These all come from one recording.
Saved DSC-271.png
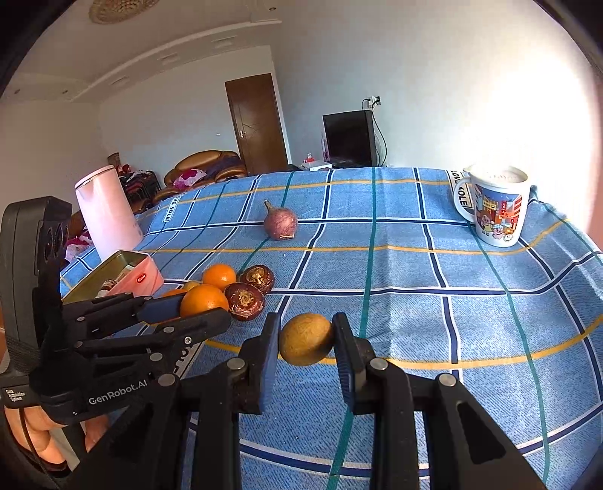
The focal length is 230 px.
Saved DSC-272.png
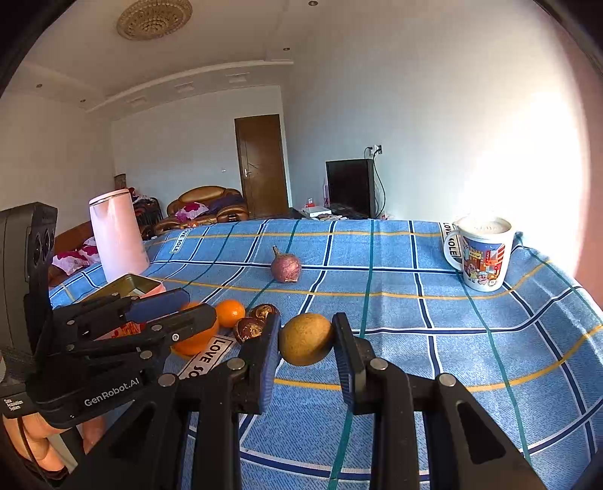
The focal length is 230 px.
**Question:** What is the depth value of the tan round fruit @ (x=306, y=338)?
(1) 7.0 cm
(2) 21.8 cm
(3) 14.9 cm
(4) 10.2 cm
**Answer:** 4

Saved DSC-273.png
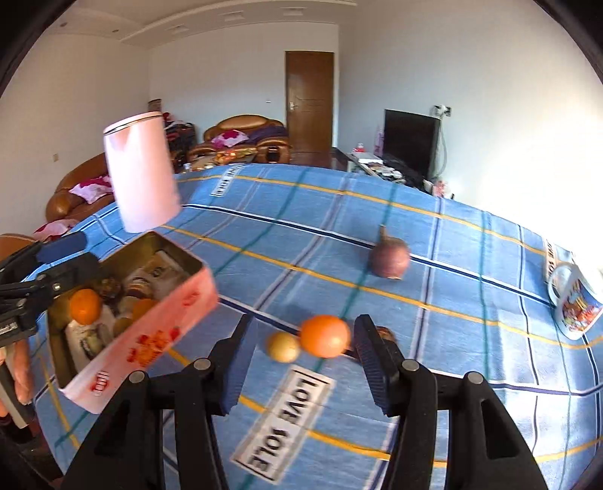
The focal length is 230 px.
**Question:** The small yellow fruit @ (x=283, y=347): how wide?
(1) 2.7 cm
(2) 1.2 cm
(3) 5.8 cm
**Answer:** 1

